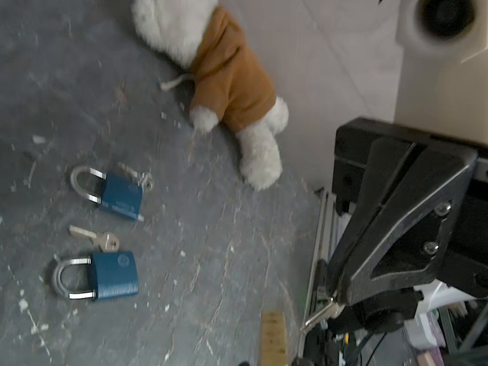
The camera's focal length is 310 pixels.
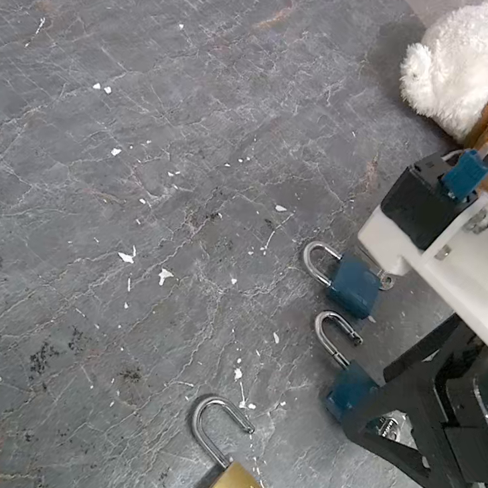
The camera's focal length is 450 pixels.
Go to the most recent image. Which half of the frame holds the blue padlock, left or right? right
